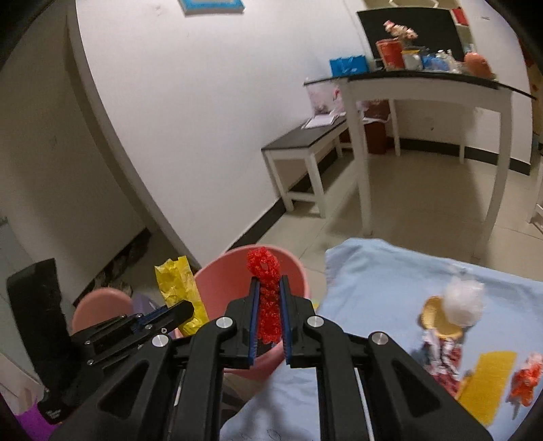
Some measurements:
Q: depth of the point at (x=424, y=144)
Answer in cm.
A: 131.6 cm
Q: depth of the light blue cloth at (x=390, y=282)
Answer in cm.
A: 25.2 cm
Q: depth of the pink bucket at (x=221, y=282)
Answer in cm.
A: 38.8 cm
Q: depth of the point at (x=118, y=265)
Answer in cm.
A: 156.8 cm
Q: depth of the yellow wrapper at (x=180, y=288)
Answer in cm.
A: 17.6 cm
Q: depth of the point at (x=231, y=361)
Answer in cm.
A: 6.7 cm
